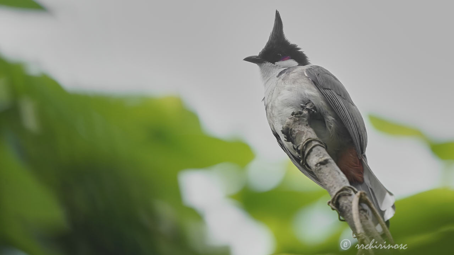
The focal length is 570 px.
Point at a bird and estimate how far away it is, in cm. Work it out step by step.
Position in the image: (327, 120)
Edge pixels: (267, 43), (392, 215)
Size in the image = √((392 − 267)² + (215 − 43)²) = 213 px
True size ≈ 15.5 cm
Depth = focal length × true size / size in the image = 570 × 15.5 / 213 = 41.5 cm
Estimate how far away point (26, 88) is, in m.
0.243
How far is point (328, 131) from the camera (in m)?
0.411
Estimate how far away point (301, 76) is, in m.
0.451
